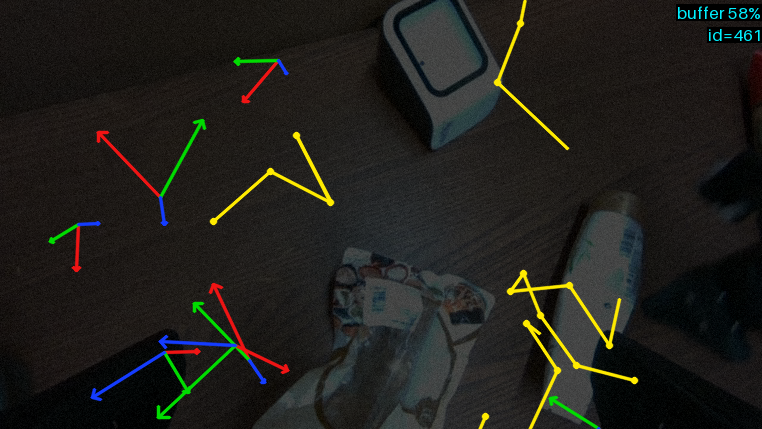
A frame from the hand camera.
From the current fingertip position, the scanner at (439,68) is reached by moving 52 millimeters to the right, 38 millimeters up and 303 millimeters forward.
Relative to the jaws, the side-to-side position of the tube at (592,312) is 179 millimeters to the right.
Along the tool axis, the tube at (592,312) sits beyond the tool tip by 188 millimeters.
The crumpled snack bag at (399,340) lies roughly 232 millimeters from the fingertips.
